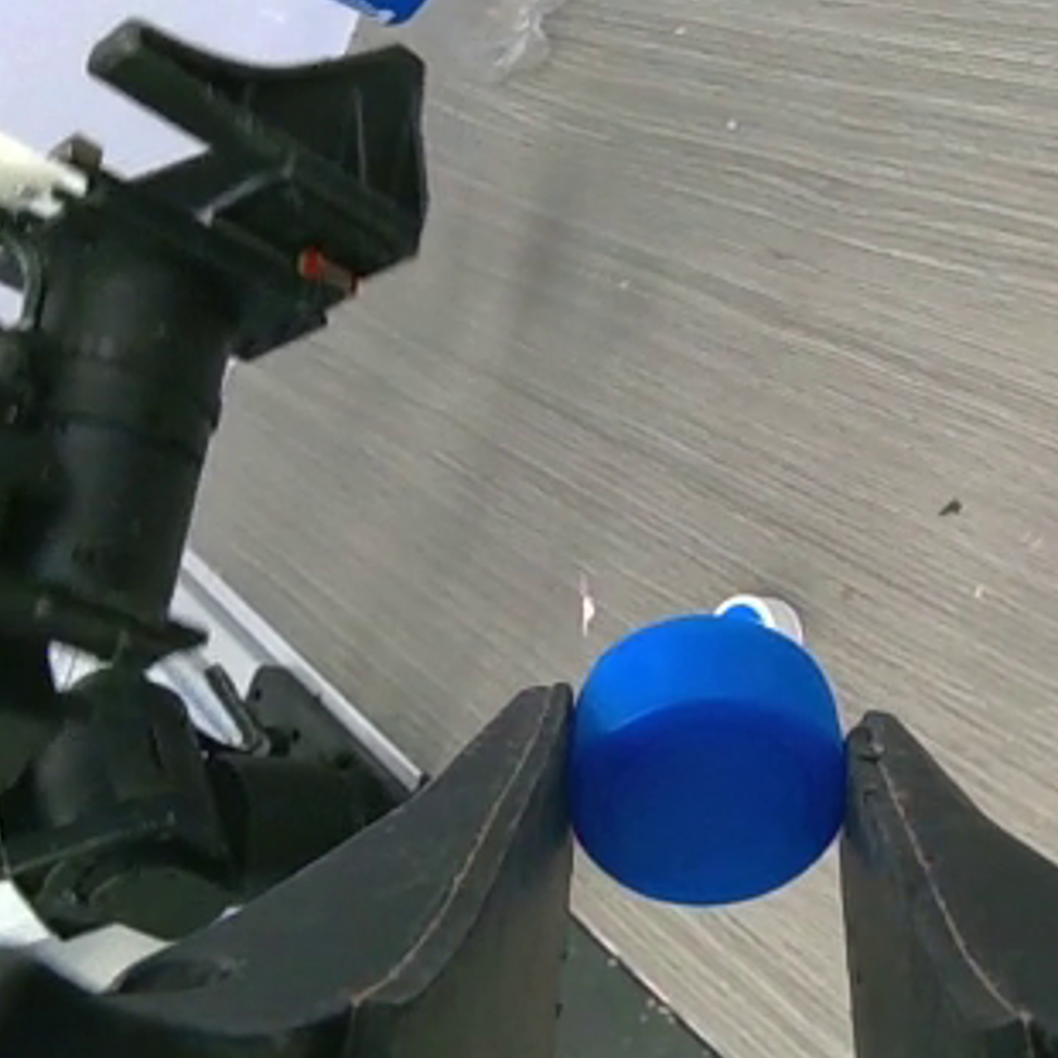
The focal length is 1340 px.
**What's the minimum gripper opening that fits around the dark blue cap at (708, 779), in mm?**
It's about 27mm across.

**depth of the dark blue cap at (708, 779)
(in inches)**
Around 5.2in.

